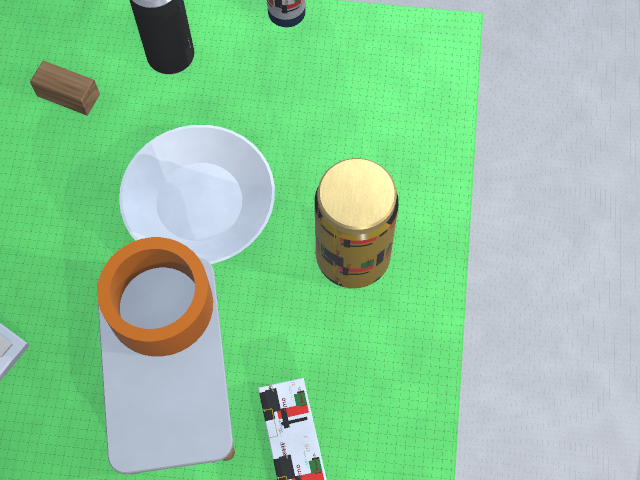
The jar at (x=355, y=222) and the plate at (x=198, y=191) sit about 23.9 centimeters from each other.
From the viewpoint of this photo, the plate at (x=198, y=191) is 109.1 centimeters away.
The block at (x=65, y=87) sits 110.6 centimeters from the camera.
